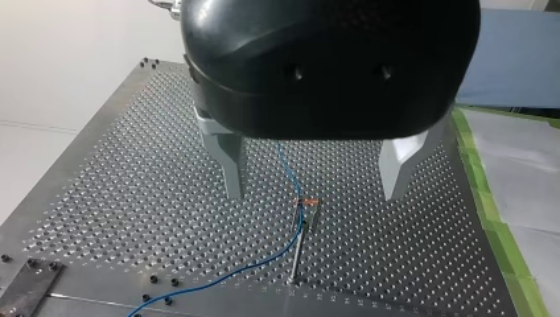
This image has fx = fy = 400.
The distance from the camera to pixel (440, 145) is 91.6 cm.
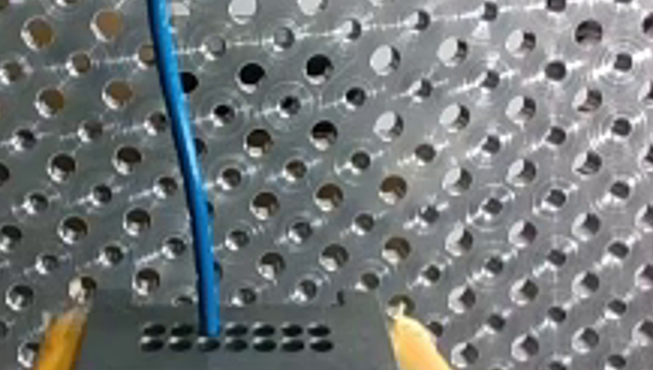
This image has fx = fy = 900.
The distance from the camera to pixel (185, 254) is 28.0 cm.
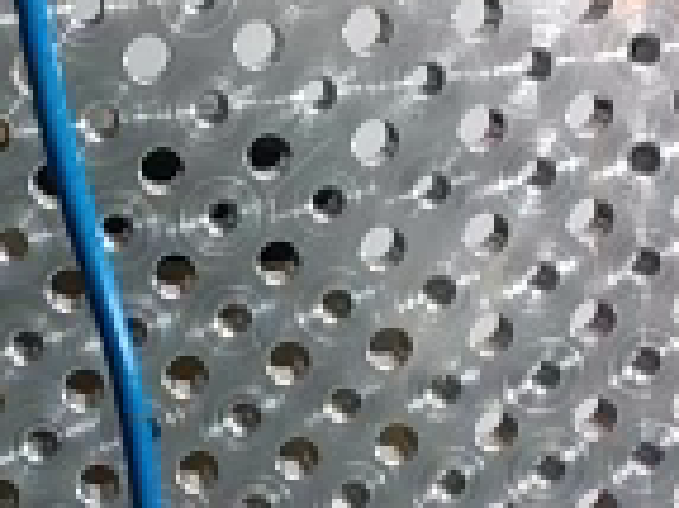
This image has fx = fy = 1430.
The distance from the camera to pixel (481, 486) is 29.1 cm.
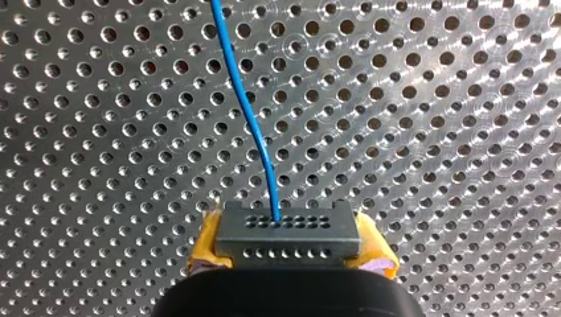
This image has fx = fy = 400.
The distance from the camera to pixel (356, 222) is 12.9 cm.
